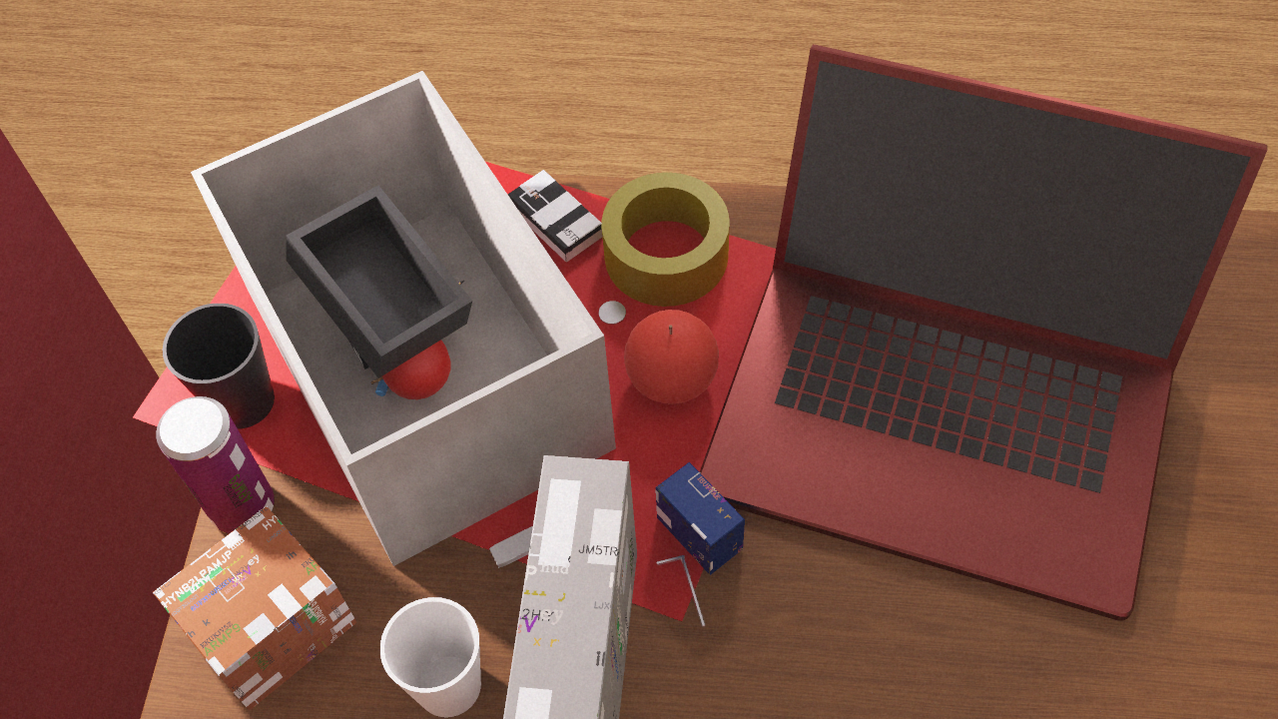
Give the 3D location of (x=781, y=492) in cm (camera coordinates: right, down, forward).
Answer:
(11.2, 10.5, 108.8)

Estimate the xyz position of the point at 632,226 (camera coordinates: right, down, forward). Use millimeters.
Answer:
(-6, -118, 1231)

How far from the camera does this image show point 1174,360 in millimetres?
1129

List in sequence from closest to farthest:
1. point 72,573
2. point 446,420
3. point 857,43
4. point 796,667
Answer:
point 446,420 < point 796,667 < point 72,573 < point 857,43

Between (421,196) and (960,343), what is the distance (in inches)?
19.13

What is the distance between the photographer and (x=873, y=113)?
42.75 inches

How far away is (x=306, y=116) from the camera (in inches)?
93.86

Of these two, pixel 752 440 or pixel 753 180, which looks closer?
pixel 752 440

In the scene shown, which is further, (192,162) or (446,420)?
(192,162)

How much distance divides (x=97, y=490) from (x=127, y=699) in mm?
287

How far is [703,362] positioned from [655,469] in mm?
95

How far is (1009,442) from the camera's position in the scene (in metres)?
1.10

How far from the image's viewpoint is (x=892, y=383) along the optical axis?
3.727 ft

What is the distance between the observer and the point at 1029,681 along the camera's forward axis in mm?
1015

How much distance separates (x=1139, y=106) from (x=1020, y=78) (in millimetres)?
201

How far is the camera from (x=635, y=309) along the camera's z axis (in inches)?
47.22

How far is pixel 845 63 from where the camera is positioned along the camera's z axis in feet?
3.51

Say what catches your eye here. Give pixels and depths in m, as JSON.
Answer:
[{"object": "can", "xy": [214, 461], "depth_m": 1.001}, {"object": "tray", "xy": [377, 280], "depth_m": 1.126}]
